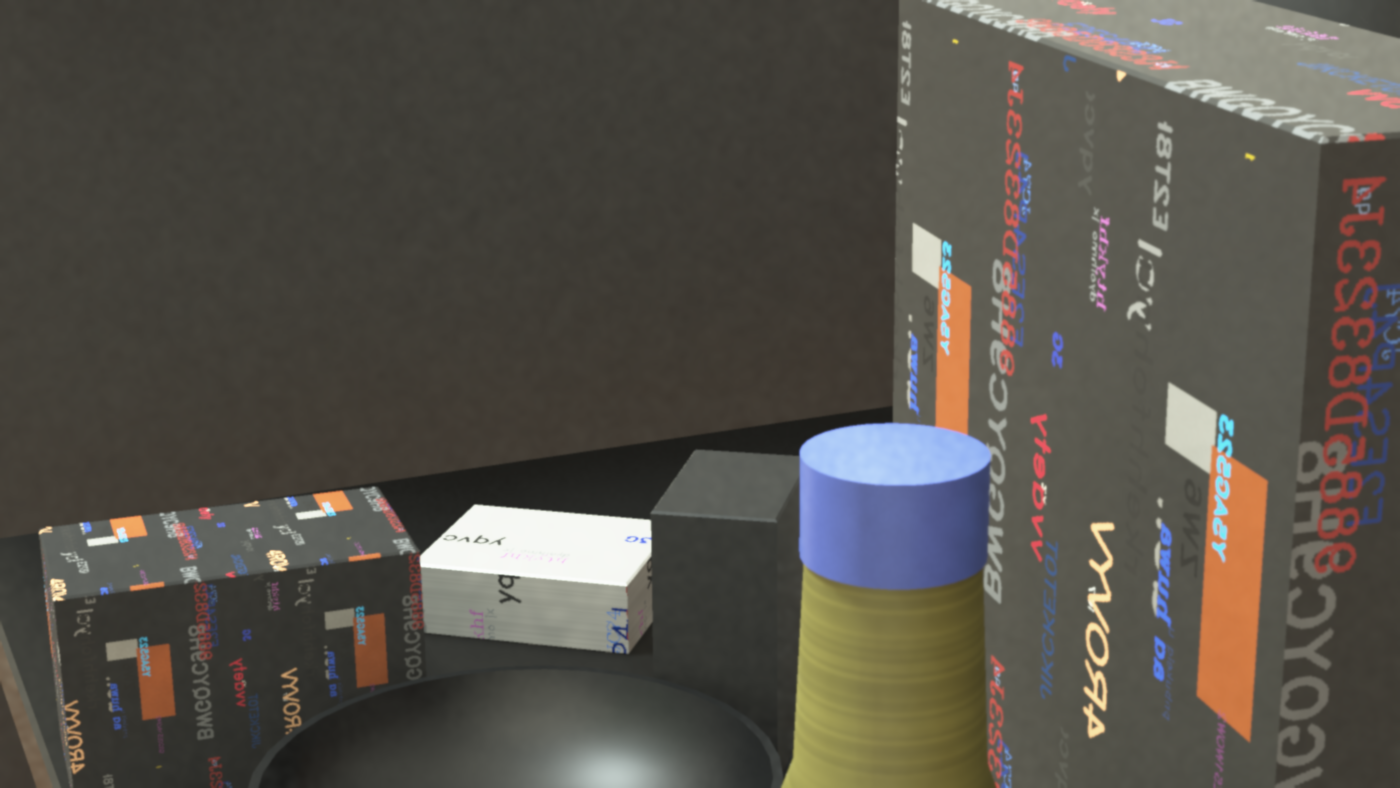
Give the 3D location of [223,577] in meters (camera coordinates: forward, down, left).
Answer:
(0.724, 0.059, 0.152)

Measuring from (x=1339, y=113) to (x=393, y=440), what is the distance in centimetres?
84.1

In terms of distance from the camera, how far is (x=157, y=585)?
0.717 metres

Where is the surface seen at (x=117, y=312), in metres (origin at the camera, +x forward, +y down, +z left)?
(1.073, -0.039, 0.276)

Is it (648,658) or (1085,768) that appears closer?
(1085,768)

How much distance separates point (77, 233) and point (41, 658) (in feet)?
0.885

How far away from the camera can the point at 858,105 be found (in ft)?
3.942

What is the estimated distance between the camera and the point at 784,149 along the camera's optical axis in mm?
1191

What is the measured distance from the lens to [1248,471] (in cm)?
36.0

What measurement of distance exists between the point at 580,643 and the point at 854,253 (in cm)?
42.8

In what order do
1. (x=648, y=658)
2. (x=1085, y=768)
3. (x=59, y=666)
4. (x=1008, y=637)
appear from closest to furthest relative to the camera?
(x=1085, y=768), (x=1008, y=637), (x=59, y=666), (x=648, y=658)

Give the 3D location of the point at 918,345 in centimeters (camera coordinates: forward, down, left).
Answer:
(50.4, -1.1, -4.9)

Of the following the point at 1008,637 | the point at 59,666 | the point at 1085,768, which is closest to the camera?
the point at 1085,768

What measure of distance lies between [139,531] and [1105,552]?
435mm

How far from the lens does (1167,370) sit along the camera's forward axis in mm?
385

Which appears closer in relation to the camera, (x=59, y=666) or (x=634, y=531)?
(x=59, y=666)

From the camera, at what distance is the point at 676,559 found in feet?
2.394

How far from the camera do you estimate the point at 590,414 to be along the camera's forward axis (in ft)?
3.896

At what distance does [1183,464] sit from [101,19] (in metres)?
0.763

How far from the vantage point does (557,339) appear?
1.168m

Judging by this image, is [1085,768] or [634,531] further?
[634,531]

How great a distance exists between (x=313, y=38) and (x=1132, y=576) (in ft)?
2.446

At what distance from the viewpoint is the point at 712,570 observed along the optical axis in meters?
0.728
